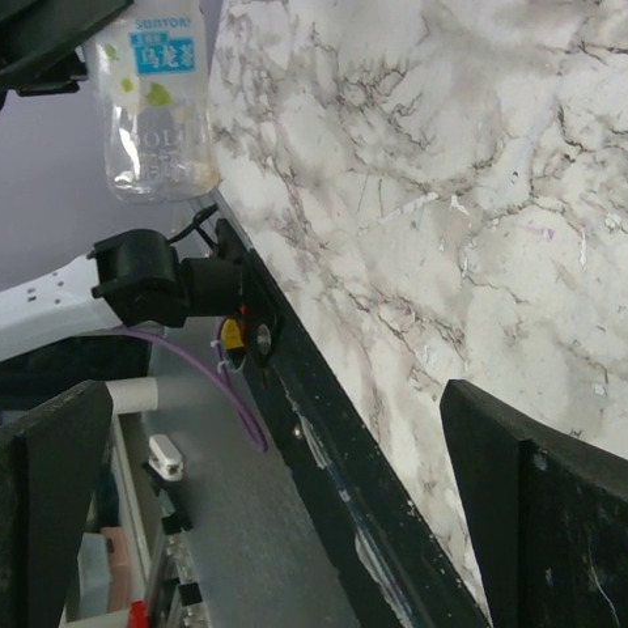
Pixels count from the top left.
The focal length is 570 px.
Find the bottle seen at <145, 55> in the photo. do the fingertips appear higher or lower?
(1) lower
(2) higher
1
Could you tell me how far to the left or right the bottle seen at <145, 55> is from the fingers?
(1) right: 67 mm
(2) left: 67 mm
2
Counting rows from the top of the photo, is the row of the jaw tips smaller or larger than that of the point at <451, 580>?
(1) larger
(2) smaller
2
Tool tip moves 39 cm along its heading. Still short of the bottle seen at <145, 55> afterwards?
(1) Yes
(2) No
2
